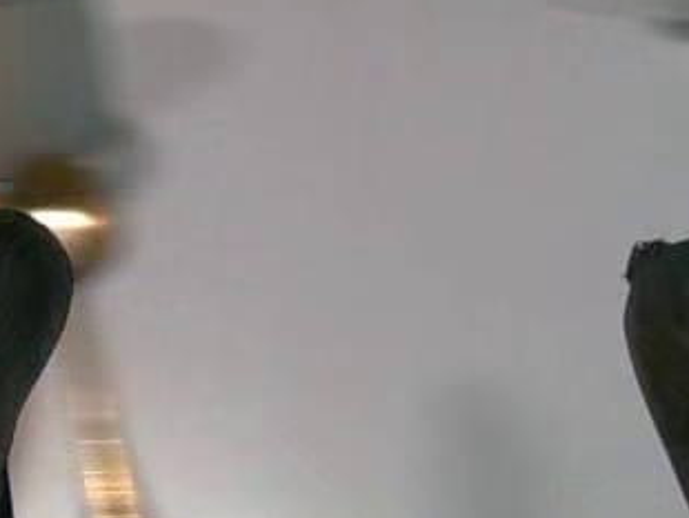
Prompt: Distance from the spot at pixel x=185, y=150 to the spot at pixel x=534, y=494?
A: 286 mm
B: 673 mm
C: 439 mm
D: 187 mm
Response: D

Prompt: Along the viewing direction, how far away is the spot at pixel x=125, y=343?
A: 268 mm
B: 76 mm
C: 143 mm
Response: A

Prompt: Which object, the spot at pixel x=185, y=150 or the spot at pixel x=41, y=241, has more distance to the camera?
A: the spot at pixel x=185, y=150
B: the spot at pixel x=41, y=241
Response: A

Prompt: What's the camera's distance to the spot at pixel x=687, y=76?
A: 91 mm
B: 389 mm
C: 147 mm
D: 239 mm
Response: B

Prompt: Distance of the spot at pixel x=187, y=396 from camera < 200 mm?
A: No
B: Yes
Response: A

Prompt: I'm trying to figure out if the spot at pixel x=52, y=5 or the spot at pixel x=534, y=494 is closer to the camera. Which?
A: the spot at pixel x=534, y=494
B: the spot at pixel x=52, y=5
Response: A

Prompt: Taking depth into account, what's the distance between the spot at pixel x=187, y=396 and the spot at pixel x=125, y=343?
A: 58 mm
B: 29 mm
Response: B

